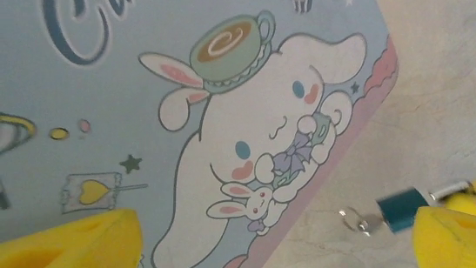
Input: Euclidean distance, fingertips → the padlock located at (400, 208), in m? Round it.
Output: 0.12 meters
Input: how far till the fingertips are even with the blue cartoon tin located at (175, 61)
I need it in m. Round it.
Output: 0.03 meters
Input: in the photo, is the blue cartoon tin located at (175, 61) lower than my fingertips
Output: no
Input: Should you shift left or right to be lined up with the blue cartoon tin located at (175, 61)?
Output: left
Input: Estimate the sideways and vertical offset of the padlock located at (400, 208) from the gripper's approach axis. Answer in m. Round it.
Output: right 0.07 meters, down 0.07 meters
